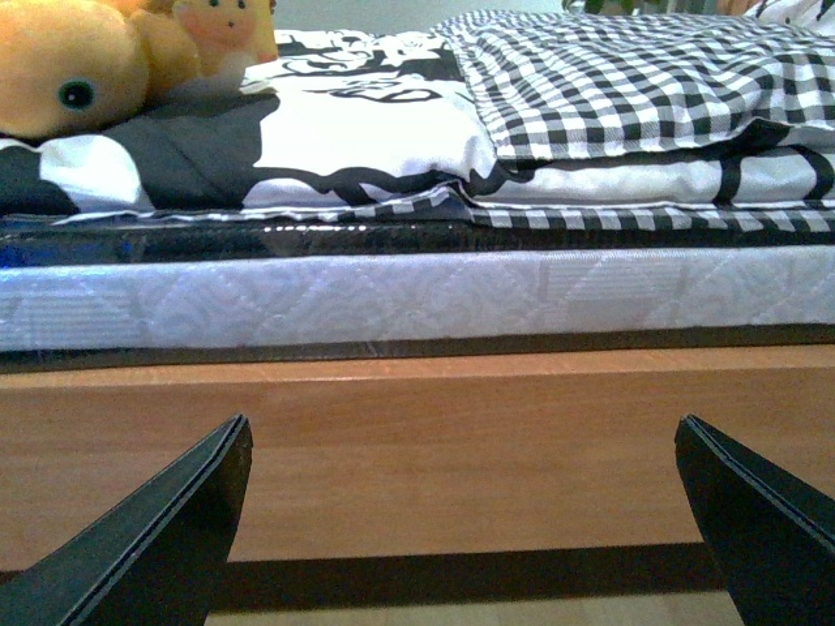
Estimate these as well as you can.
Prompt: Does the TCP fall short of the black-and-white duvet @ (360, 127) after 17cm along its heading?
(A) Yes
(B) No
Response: (A) Yes

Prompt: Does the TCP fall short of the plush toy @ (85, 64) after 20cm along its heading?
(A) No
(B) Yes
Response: (B) Yes

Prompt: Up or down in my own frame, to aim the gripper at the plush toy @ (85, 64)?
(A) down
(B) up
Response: (B) up

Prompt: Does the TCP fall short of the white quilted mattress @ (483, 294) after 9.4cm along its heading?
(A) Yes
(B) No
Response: (A) Yes

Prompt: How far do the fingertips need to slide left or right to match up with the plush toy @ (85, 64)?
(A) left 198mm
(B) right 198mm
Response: (A) left 198mm

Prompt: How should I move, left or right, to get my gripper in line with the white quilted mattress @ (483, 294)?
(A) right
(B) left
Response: (A) right

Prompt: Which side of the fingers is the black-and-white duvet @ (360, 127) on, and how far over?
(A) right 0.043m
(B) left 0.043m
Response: (B) left 0.043m

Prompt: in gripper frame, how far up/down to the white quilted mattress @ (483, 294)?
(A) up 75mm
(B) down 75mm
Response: (B) down 75mm

